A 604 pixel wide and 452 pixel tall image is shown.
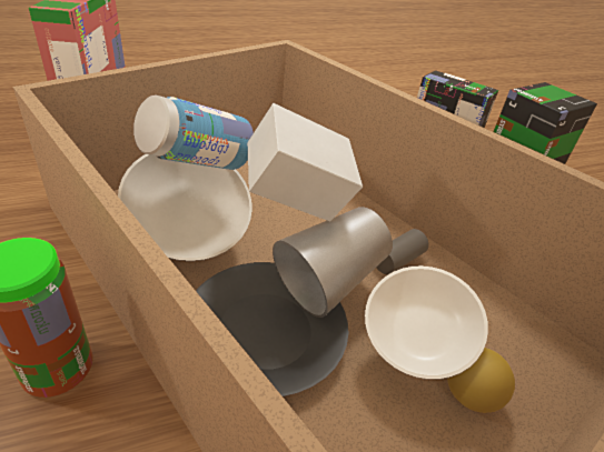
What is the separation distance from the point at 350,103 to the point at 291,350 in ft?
1.180

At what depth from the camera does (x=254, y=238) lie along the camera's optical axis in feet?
1.904

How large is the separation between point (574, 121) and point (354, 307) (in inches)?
12.91

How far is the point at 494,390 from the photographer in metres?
0.390

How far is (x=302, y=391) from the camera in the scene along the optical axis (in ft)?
1.380

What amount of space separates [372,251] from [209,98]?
1.169ft

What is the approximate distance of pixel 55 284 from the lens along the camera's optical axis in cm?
33.5

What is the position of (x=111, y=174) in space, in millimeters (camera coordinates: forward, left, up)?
(614, 266, 72)

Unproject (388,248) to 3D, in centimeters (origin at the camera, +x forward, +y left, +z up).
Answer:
(47.9, -9.2, -2.3)

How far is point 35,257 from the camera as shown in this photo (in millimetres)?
331

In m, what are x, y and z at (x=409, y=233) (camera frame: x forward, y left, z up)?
(0.566, -0.135, -0.010)

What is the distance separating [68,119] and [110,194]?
0.249 m

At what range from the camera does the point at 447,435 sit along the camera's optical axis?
1.321 ft

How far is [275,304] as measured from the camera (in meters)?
0.492

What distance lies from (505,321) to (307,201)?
0.267m

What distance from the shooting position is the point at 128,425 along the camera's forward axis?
382mm

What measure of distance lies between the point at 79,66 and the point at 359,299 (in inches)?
19.46

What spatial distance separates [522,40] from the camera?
1459mm
